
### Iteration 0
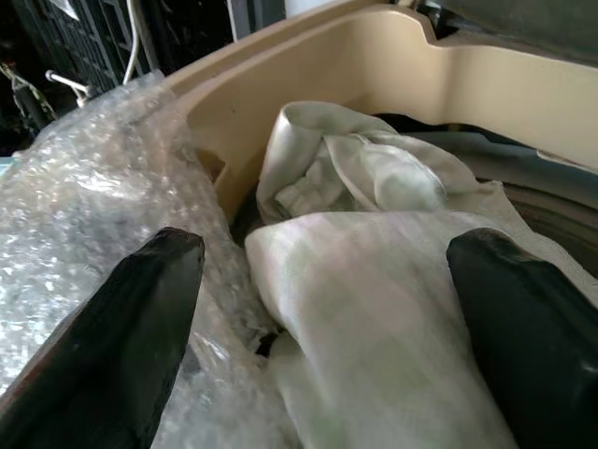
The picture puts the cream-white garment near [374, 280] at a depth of ten centimetres.
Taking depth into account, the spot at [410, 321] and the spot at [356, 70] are twenty-eight centimetres apart.
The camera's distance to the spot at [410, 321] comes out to nine centimetres.

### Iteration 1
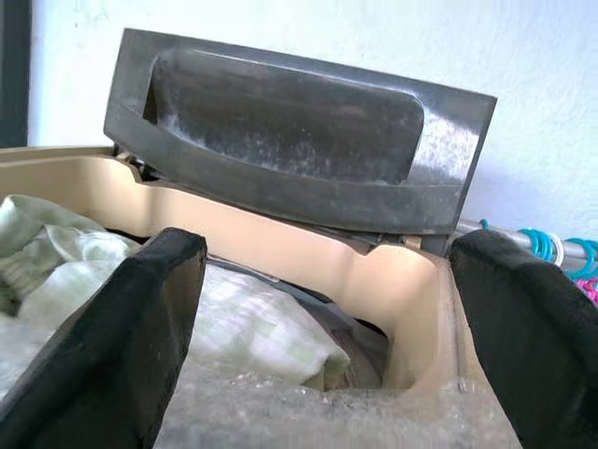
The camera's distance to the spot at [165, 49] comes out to forty-three centimetres.
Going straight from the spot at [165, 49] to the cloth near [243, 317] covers thirty-four centimetres.
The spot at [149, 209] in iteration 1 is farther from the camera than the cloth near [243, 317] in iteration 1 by nineteen centimetres.
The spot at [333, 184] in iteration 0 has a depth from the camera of twenty-four centimetres.
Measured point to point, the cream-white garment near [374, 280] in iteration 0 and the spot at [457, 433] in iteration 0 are four centimetres apart.
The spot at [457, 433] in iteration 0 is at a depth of seven centimetres.
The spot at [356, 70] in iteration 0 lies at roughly thirty-two centimetres from the camera.
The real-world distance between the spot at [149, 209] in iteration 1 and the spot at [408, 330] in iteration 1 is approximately thirty-two centimetres.
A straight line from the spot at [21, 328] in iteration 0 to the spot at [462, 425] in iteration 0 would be thirteen centimetres long.
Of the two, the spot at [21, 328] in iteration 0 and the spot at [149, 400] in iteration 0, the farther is the spot at [21, 328] in iteration 0.
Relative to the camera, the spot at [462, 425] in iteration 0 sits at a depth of seven centimetres.
